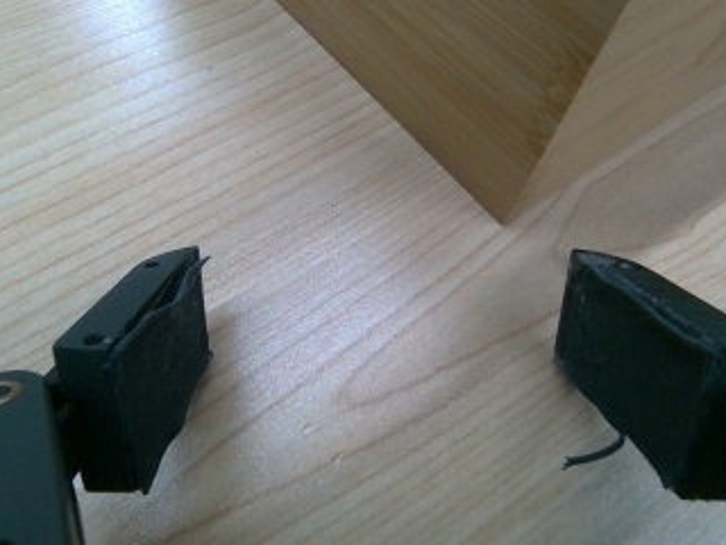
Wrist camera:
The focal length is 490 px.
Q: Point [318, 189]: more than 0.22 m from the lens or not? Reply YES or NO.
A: NO
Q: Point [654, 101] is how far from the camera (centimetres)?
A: 11.5 cm
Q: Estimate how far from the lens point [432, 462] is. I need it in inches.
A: 3.7 in
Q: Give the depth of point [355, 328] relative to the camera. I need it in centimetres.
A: 10.7 cm
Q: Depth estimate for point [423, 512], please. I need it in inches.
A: 3.6 in
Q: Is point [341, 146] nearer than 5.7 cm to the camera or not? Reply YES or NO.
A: NO
